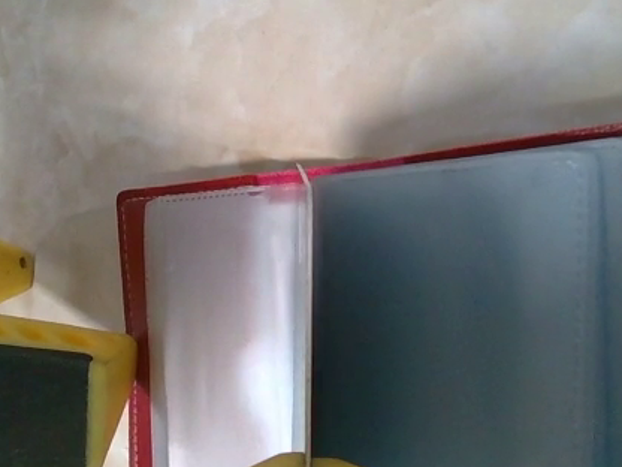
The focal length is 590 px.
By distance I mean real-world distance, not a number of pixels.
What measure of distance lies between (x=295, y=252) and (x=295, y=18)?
6.0cm

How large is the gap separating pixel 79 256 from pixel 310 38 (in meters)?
0.116

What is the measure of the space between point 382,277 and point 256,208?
0.038 meters

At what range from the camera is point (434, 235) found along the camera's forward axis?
99mm

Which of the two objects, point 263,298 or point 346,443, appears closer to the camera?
point 346,443

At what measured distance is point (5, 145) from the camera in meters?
0.239

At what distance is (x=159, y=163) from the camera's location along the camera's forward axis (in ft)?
0.582

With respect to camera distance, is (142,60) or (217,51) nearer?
(217,51)

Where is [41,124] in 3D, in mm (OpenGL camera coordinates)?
(-101, 40, -221)

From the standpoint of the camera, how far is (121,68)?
18.9cm

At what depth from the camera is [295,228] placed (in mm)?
125

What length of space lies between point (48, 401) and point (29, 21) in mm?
160

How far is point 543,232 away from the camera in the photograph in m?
0.087

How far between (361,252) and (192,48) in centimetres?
9.1

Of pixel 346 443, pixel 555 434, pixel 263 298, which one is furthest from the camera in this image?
pixel 263 298

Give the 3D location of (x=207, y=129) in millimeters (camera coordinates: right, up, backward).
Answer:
(-29, 29, -164)

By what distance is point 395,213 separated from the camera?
0.345 ft

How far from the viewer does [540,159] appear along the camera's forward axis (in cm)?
9.0

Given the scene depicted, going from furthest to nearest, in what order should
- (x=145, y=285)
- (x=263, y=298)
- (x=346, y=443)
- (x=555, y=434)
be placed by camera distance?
(x=145, y=285) → (x=263, y=298) → (x=346, y=443) → (x=555, y=434)

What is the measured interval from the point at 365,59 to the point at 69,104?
124mm

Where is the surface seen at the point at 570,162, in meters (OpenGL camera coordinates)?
(0.038, 0.010, -0.086)

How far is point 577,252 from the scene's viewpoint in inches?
3.29

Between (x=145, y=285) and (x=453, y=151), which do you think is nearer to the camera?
(x=453, y=151)
